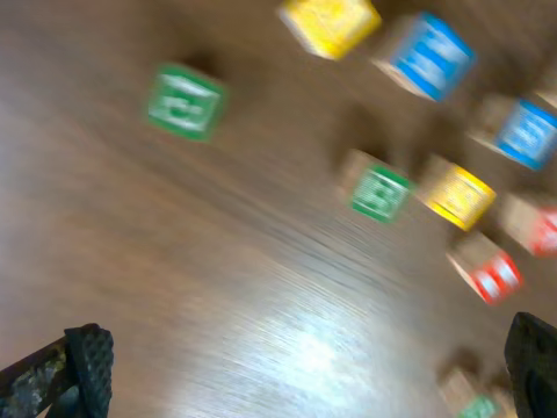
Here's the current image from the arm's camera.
Checking: how far is the spot at (174, 138) from my camera right now?
227 mm
Checking: how far is the spot at (374, 50) from my camera right now?
217 mm
Checking: how far is the spot at (258, 89) from my camera right now?
220 mm
Checking: how far is the spot at (533, 149) from my camera right now?
218 mm
